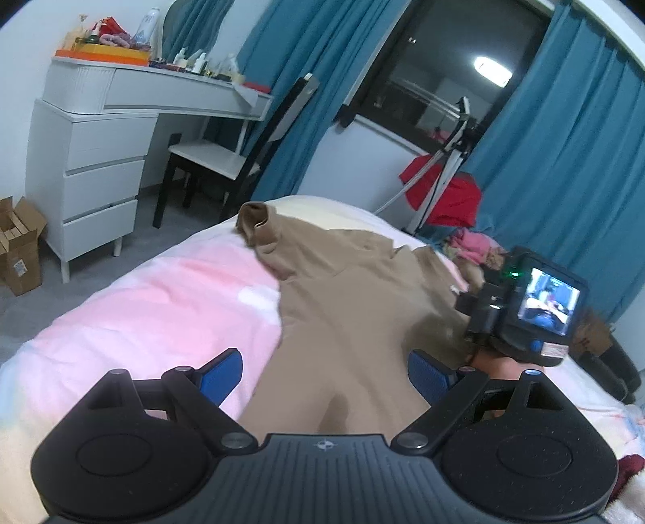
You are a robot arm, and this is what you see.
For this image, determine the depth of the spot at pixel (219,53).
Approx. 48.4 in

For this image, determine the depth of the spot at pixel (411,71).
Approx. 57.3 in

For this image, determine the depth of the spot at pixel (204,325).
Approx. 9.1 in

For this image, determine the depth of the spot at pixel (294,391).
Approx. 8.0 in

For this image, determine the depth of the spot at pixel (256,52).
Approx. 54.0 in

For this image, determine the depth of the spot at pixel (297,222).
Approx. 15.1 in

